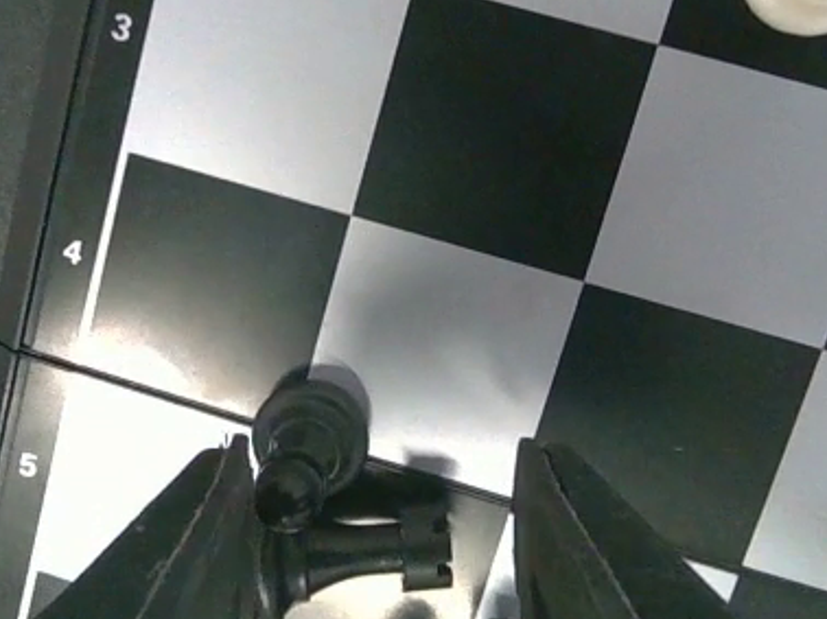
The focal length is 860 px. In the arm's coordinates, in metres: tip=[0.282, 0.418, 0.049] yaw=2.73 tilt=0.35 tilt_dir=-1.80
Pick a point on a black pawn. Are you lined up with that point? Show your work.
Black pawn: at (307, 434)
Spot straight below the gripper: (393, 418)
Offset right in the picture ≈ -0.010 m
Offset up in the picture ≈ 0.001 m
Picture right, in the arm's axes = (cos(yaw), sin(yaw)) = (cos(2.73), sin(2.73)) = (-0.916, 0.400)
Picture up, in the arm's axes = (-sin(yaw), cos(yaw)) = (-0.400, -0.916)
Move = offset right * picture right + offset up * picture up = -0.010 * (-0.916, 0.400) + 0.001 * (-0.400, -0.916) = (0.009, -0.005) m
Goal = tip + move = (0.282, 0.418) + (0.009, -0.005) = (0.291, 0.413) m
Length of the move = sqrt(0.009^2 + (-0.005)^2) = 0.010 m
Lined up (within 0.02 m)? 0.010 < 0.02, so yes
